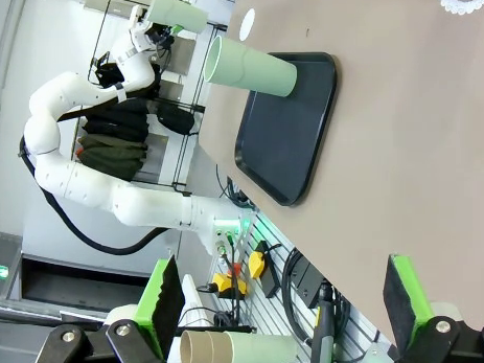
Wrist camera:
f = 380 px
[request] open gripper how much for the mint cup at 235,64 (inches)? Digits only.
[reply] 2.6
